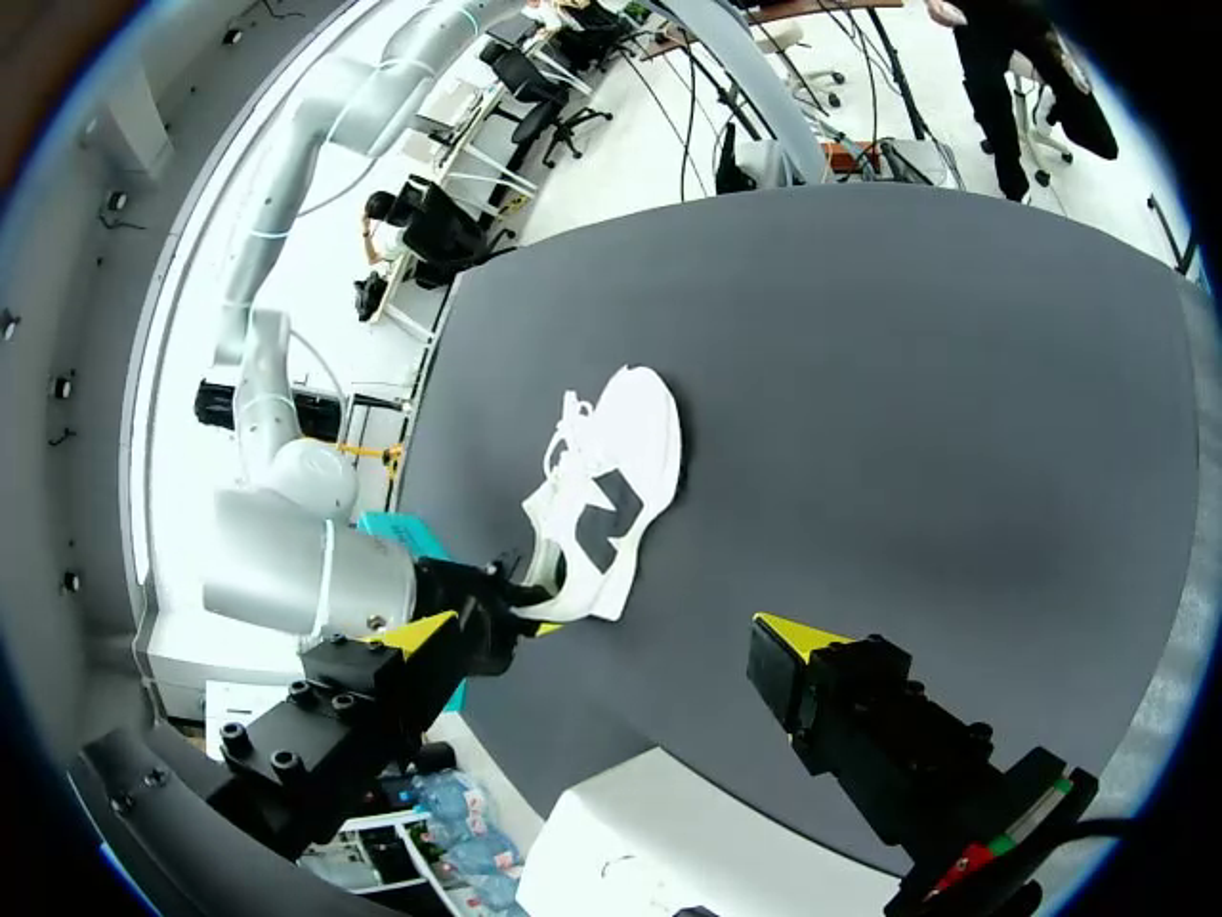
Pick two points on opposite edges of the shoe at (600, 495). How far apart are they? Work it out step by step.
Real size ≈ 30.8 cm
Edge pixels: (551, 622), (649, 369)
Size in pixels = √((649 − 551)² + (622 − 369)²) = 271 px
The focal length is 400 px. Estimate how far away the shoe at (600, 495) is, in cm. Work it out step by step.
Depth = focal length × real size / size in pixels = 400 × 30.8 / 271 = 45.5 cm
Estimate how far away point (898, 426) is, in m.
0.277
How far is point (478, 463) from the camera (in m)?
0.743
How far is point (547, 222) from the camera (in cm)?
236.0
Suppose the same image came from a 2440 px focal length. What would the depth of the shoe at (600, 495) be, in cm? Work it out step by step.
Depth = focal length × real size / size in pixels = 2440 × 30.8 / 271 = 277.3 cm
